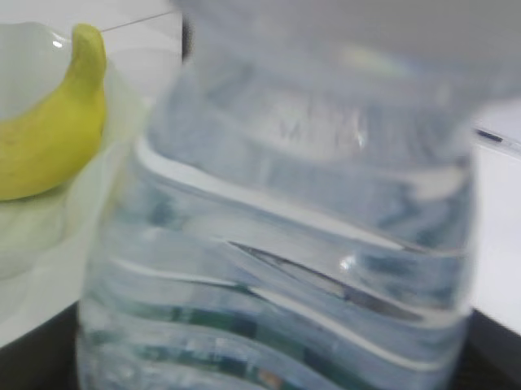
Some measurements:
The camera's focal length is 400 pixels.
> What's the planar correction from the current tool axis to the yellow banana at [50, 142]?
left: 4.0 inches, up: 0.8 inches
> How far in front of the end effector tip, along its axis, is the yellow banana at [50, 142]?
approx. 3.3 inches
